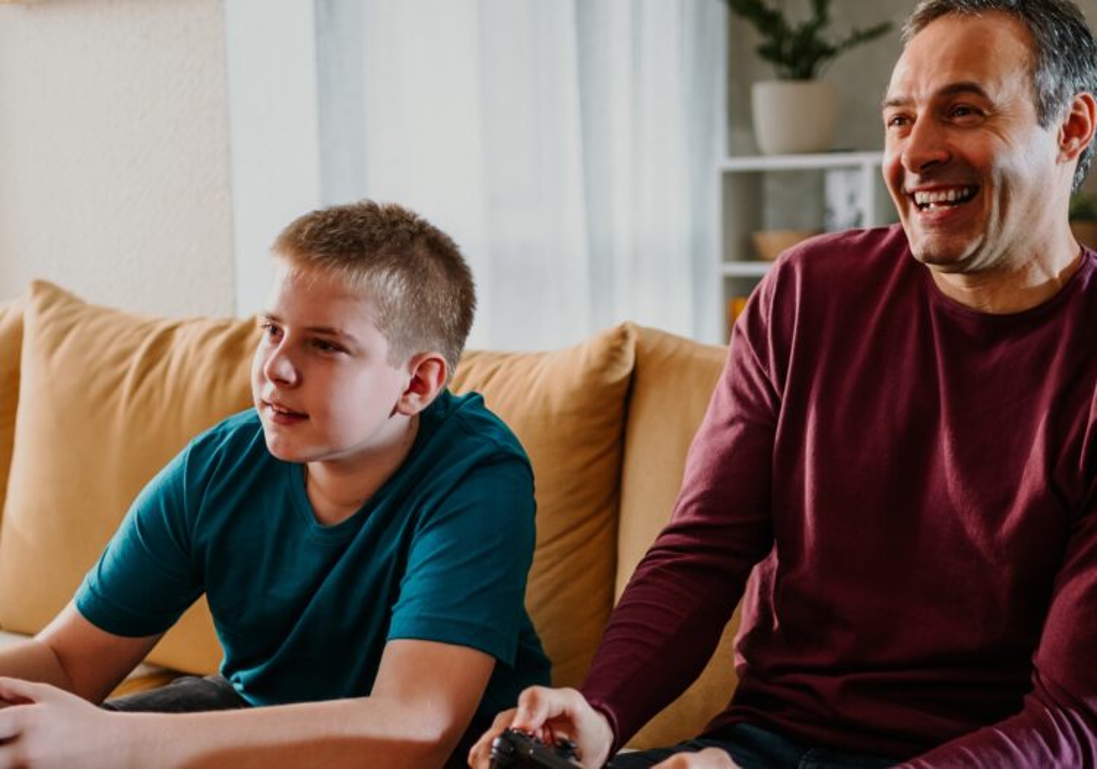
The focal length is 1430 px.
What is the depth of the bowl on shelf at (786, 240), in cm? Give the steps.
Edge pixels: (751, 238), (814, 235)
Real size ≈ 19.0 cm
Size in pixels = sqrt((814 - 751)^2 + (238 - 235)^2) = 63 px
Distance from the camera = focal length * real size / size in pixels = 1430 * 19.0 / 63 = 431.3 cm
